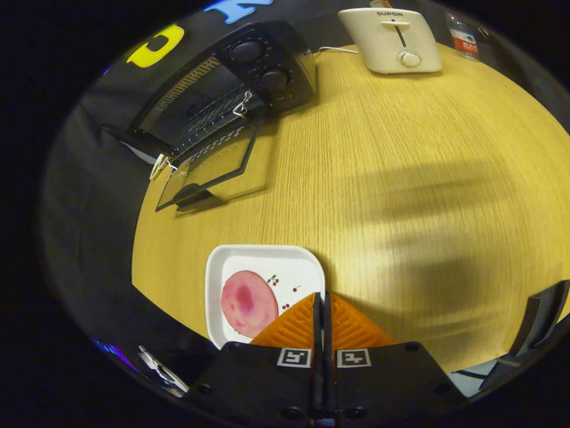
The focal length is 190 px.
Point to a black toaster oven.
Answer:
[250,72]

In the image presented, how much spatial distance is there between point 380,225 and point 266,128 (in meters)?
0.229

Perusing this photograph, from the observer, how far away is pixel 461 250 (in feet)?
0.327

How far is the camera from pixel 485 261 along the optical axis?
0.275 feet

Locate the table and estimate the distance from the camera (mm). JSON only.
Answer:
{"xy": [417, 178], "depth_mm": 134}

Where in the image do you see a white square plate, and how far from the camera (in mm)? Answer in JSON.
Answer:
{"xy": [292, 264], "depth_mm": 172}

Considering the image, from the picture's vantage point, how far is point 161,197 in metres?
0.318

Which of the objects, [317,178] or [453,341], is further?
[317,178]

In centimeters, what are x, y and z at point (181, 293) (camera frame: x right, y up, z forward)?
(-18.8, -14.9, 27.8)

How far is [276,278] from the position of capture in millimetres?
174

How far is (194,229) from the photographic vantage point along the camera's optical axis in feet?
0.979

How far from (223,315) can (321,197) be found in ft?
0.624

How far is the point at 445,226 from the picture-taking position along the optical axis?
0.113 m

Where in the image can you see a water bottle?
(463, 37)

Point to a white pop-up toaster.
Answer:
(393, 38)

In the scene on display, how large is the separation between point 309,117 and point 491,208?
241 millimetres

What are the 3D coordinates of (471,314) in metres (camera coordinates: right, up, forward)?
(0.139, -0.092, 0.076)

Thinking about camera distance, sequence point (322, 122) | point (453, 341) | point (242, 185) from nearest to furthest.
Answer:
point (453, 341) → point (322, 122) → point (242, 185)

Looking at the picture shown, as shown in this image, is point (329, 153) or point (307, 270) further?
point (329, 153)

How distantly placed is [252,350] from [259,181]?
0.207 metres

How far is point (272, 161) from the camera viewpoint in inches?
9.24

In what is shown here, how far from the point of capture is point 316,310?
11.2 cm
